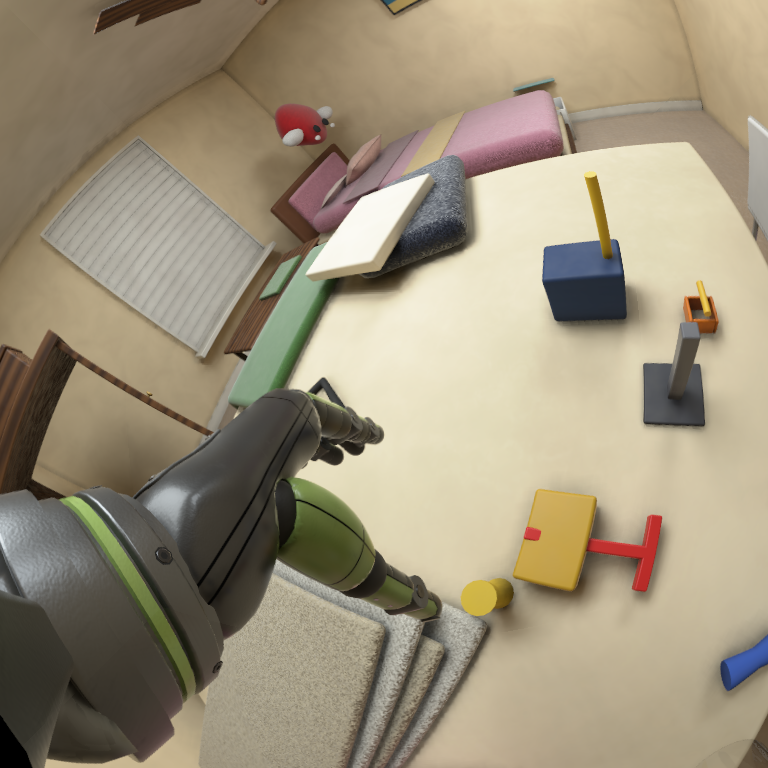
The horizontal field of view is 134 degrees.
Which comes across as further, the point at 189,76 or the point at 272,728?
the point at 189,76

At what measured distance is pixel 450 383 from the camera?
670mm

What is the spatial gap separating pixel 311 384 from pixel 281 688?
0.796m

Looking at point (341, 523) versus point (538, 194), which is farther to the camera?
point (538, 194)

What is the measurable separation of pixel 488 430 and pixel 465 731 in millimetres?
536

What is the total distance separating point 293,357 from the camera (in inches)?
41.67

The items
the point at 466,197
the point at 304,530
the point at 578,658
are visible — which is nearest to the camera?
the point at 304,530

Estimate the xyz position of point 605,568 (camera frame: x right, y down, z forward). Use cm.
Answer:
(31.1, 25.9, 33.7)

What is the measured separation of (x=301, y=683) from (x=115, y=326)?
2.989m

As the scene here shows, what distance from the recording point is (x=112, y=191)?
1871 millimetres

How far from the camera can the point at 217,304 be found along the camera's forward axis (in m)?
2.852

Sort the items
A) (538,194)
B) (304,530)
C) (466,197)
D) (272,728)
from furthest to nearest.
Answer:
(466,197)
(538,194)
(272,728)
(304,530)

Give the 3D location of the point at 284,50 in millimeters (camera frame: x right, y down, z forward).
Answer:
(-1096, -3674, 2160)

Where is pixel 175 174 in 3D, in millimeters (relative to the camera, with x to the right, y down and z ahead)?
(-2048, -2058, 2312)

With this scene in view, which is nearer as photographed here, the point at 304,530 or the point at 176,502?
the point at 176,502

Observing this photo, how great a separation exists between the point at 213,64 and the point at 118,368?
3560 millimetres

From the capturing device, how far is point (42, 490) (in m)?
1.115

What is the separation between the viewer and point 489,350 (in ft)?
2.136

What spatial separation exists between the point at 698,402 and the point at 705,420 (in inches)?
1.21

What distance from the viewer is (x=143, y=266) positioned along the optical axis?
88.19 inches

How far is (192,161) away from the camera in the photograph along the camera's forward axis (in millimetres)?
2472

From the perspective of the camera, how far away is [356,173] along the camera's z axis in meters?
2.618

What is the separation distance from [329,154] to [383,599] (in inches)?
160.39
